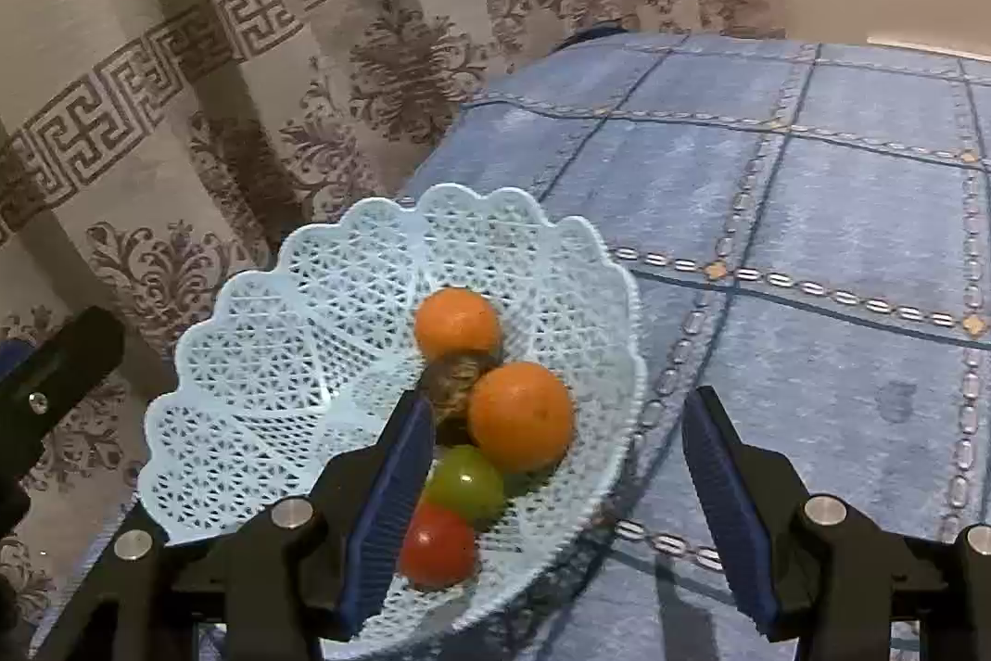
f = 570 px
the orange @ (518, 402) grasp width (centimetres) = 3.6
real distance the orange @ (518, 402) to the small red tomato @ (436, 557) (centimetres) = 5.9
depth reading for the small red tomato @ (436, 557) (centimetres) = 15.9
